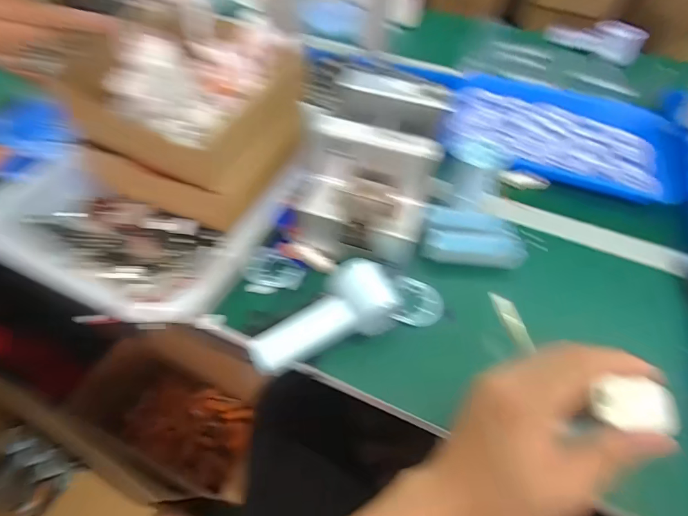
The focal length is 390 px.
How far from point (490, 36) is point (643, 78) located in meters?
0.312

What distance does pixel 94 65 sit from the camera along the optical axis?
35.4 centimetres

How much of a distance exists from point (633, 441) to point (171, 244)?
1.390 feet

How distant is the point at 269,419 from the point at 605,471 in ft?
1.815

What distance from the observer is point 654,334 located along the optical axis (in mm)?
421

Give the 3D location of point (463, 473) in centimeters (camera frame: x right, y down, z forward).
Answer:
(7.6, 13.8, 24.7)

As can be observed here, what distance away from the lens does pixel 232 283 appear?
43.4cm

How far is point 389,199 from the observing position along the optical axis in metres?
0.405

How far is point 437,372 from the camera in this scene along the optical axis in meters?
0.424

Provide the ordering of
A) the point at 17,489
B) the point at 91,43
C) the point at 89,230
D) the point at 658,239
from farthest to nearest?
the point at 17,489 > the point at 658,239 > the point at 89,230 > the point at 91,43

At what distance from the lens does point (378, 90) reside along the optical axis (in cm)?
42.9

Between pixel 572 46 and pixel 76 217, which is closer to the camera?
pixel 76 217

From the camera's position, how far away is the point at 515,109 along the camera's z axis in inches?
27.44

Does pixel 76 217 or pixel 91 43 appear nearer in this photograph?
pixel 91 43

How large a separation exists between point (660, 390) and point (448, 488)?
0.459 feet

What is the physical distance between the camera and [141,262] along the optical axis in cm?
39.9

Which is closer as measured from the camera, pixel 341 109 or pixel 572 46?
pixel 341 109

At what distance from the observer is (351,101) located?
1.453ft

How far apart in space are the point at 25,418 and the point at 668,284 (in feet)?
3.518

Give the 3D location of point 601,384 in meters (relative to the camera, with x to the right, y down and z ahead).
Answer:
(0.153, 0.075, 0.230)

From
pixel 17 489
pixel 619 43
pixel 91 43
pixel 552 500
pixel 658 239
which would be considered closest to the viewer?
pixel 552 500

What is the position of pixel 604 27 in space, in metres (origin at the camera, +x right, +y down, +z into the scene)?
(0.547, -0.483, 0.812)

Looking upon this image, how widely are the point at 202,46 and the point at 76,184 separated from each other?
0.222 metres
